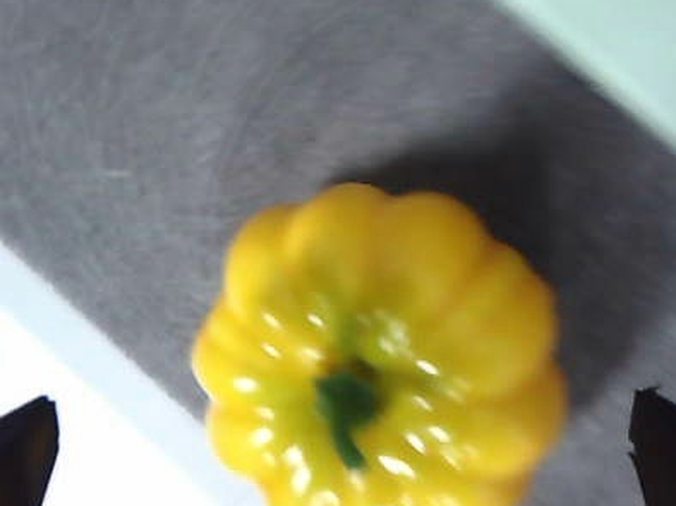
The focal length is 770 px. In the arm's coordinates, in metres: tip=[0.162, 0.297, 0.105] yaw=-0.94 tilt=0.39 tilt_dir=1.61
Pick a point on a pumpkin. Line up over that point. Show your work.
Pumpkin: at (380, 366)
Going straight down, the gripper lands at: (394, 365)
Offset right in the picture ≈ -0.003 m
Offset up in the picture ≈ -0.001 m
Picture right, in the arm's axes = (cos(yaw), sin(yaw)) = (cos(-0.94), sin(-0.94)) = (0.590, -0.808)
Picture up, in the arm's axes = (-sin(yaw), cos(yaw)) = (0.808, 0.590)
Move = offset right × picture right + offset up × picture up = -0.003 × (0.590, -0.808) + (-0.001) × (0.808, 0.590) = (-0.003, 0.002) m
New position = tip + move = (0.162, 0.297) + (-0.003, 0.002) = (0.159, 0.299) m
Distance to move = √((-0.003)² + 0.002²) = 0.004 m
Lined up before moving (within 0.02 m)? 0.004 < 0.02, so yes
